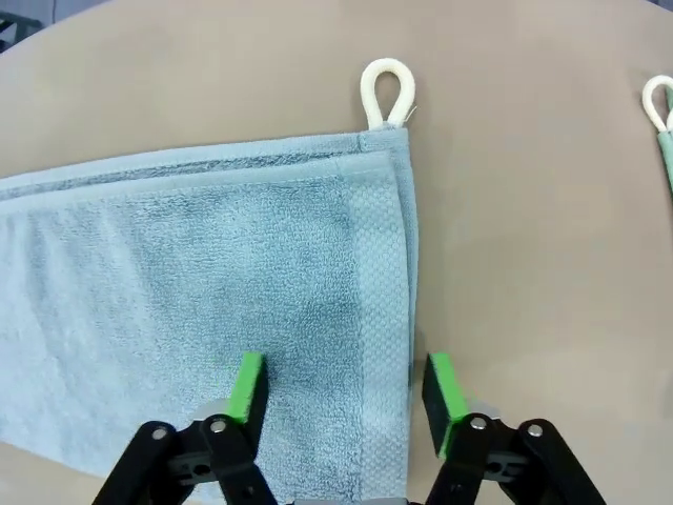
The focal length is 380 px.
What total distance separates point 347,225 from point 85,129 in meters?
0.138

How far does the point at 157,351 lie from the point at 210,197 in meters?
0.079

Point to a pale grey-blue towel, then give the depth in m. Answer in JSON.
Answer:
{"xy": [189, 284], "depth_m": 0.159}

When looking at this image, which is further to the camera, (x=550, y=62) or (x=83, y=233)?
(x=83, y=233)

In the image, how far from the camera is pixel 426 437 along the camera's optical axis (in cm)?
16.5

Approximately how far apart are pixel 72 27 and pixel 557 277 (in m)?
0.279

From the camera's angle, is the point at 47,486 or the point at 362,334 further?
the point at 47,486

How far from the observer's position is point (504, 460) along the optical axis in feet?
0.275

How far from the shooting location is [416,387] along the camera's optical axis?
0.525 feet

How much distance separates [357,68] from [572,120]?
0.098m

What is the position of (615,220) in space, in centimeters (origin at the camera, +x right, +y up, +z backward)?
(12.9, 1.9, -14.3)

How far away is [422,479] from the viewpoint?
0.169 m

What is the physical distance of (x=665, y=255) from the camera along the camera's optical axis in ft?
0.471

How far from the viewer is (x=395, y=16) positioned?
0.451 ft

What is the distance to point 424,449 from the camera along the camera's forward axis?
0.166 m

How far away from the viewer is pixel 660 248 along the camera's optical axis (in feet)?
0.470

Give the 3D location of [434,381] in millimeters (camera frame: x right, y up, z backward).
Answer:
(32, -40, -119)
